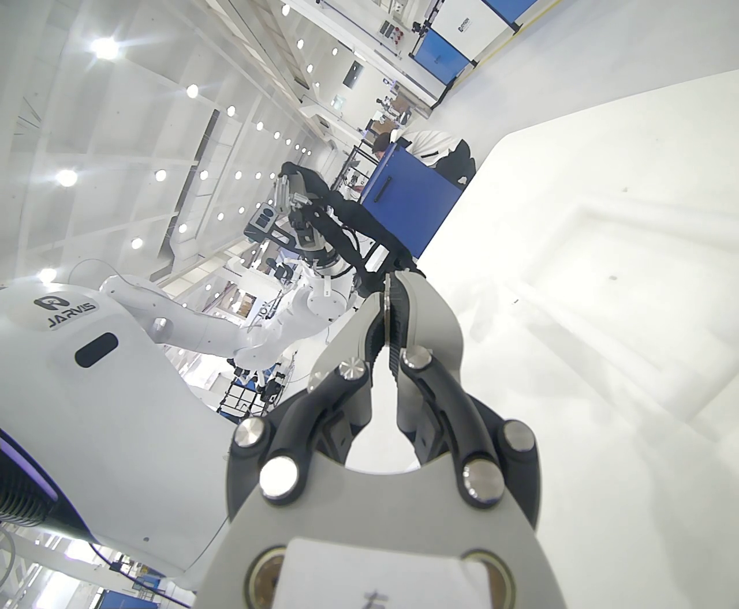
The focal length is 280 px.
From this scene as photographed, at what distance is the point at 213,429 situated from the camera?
440 millimetres

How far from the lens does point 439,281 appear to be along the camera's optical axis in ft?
2.258

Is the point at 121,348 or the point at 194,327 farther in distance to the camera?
the point at 194,327

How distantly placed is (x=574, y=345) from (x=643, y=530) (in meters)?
0.177

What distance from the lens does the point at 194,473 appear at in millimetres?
376

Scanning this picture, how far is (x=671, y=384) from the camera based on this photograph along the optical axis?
7.54 inches

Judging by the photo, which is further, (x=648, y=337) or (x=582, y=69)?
(x=582, y=69)

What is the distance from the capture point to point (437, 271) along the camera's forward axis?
72.3 cm

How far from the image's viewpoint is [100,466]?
0.297 meters

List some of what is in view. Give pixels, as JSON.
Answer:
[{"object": "small flat metal key", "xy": [386, 308]}]

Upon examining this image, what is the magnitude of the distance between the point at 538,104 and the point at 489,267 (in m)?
2.306

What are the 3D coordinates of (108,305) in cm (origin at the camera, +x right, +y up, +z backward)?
(-40.8, -2.0, -39.4)

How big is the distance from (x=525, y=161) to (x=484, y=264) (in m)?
0.269

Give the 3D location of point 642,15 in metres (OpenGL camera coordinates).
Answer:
(1.560, 1.632, -1.403)

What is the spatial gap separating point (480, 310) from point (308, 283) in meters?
0.310

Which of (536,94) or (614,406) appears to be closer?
(614,406)

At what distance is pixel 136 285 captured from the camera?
22.40 inches

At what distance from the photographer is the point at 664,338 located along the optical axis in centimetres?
23.1
